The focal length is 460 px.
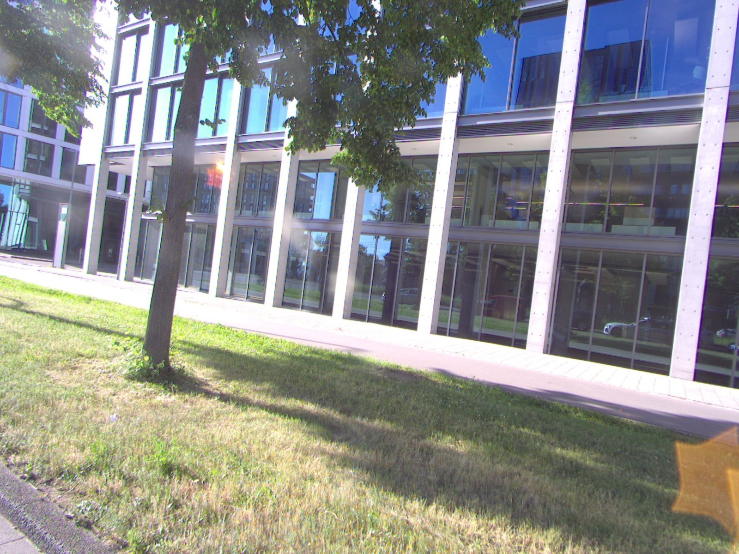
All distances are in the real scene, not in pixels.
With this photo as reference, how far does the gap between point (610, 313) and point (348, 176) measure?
1070 centimetres

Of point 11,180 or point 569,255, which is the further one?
point 11,180

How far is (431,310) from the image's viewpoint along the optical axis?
15.3 meters

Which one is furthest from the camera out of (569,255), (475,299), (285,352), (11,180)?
(11,180)

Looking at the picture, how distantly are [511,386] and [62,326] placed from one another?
802 centimetres

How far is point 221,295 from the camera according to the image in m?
21.9

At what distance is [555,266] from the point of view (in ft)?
43.8

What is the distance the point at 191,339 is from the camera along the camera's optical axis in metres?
8.71

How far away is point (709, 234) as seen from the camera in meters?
11.1

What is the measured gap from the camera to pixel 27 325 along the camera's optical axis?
800 centimetres

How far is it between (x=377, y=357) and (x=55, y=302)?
336 inches

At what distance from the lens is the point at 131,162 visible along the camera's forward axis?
28.1 meters

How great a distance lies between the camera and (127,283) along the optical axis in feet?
83.0

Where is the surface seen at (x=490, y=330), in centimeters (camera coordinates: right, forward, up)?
(601, 2213, -256)

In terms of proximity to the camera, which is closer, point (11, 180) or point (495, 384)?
point (495, 384)

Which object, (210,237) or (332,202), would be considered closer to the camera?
(332,202)

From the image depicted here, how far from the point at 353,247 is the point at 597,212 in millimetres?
16009

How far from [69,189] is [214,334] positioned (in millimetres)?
43225

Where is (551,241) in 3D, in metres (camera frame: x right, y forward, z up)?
(5.42, 13.26, 1.02)

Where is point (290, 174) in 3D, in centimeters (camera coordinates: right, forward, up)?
(-331, 1969, 418)

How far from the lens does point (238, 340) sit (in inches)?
386

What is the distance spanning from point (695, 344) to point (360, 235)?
1143 centimetres

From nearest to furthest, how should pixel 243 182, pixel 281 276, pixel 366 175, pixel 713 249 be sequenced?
1. pixel 366 175
2. pixel 713 249
3. pixel 281 276
4. pixel 243 182
